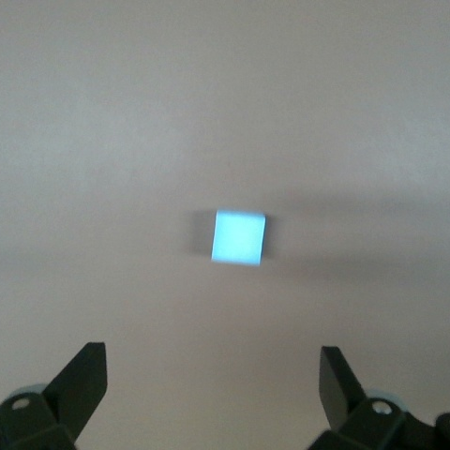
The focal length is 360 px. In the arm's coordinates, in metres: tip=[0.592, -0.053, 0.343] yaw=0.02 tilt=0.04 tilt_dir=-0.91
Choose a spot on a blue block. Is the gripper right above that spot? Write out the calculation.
Blue block: at (239, 237)
Going straight down, the gripper lands at: (223, 251)
Offset right in the image ≈ 0.020 m
Offset up in the image ≈ 0.018 m
Image right, in the arm's axes = (cos(yaw), sin(yaw)) = (cos(0.02), sin(0.02)) = (1.000, 0.020)
Image up, in the arm's axes = (-sin(yaw), cos(yaw)) = (-0.020, 1.000)
Move = offset right · image right + offset up · image up = 0.020 · (1.000, 0.020) + 0.018 · (-0.020, 1.000) = (0.020, 0.018) m
Target = tip + move = (0.592, -0.053) + (0.020, 0.018) = (0.612, -0.035) m
Distance to move = √(0.020² + 0.018²) = 0.027 m
Lined up (within 0.02 m)? 0.027 ≥ 0.02, so no
